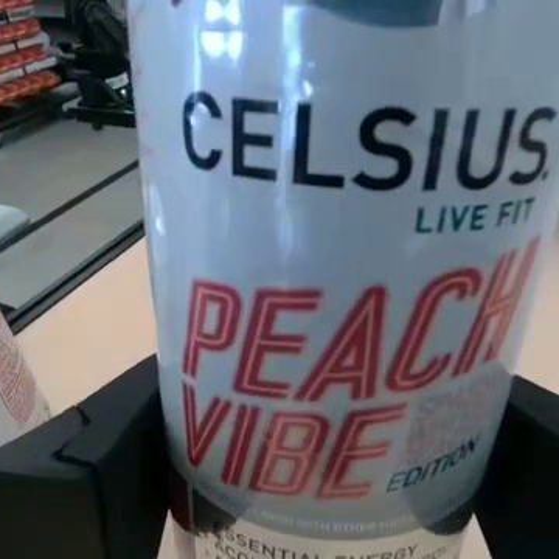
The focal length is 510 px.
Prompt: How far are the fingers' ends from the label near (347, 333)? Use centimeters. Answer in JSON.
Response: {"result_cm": 5.3}

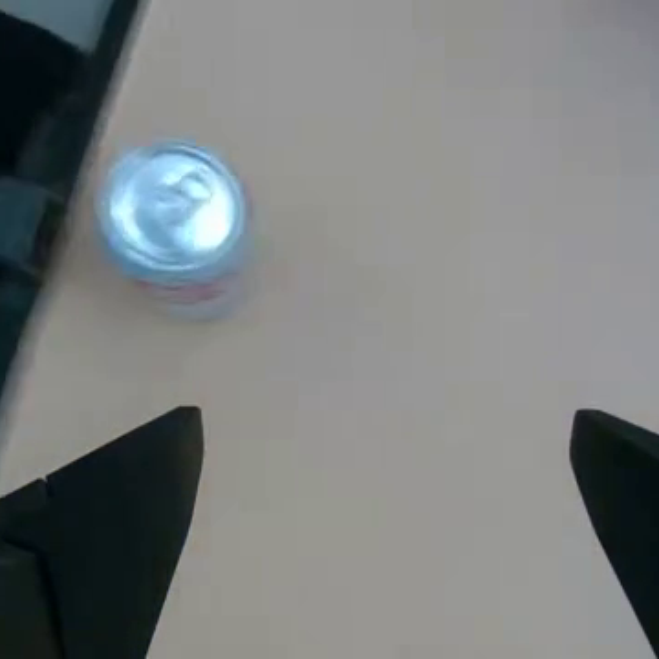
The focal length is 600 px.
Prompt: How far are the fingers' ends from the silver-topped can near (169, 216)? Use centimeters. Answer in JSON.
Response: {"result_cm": 15.9}

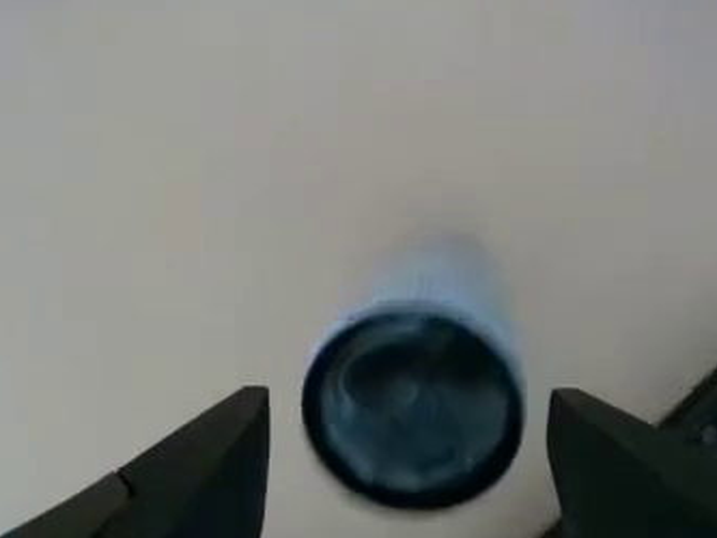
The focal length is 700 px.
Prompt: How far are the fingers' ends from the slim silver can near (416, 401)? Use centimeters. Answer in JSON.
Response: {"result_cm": 5.0}

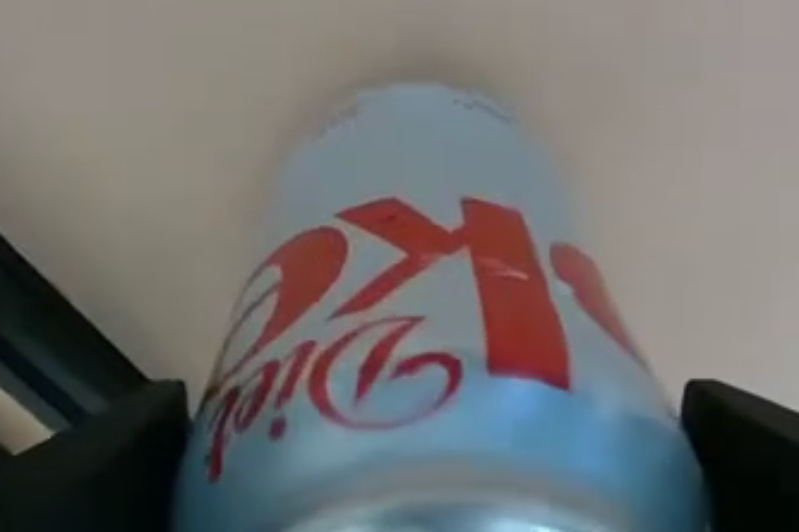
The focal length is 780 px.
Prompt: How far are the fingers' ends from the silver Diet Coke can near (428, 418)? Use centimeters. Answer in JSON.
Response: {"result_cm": 3.5}

